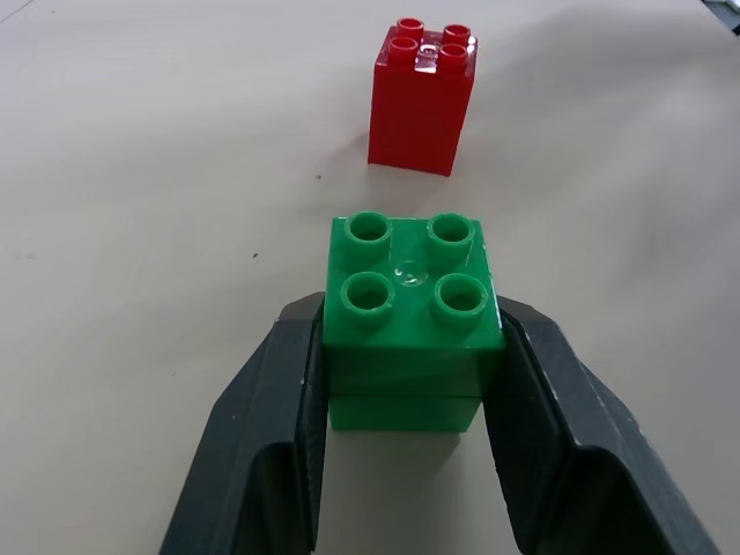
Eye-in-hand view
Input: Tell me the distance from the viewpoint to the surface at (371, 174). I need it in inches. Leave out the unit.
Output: 6.8
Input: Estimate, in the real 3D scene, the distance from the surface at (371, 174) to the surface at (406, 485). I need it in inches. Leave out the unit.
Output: 4.5
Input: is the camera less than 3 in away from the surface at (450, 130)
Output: no
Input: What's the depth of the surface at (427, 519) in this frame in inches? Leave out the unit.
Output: 3.5
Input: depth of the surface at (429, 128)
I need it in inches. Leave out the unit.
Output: 6.3
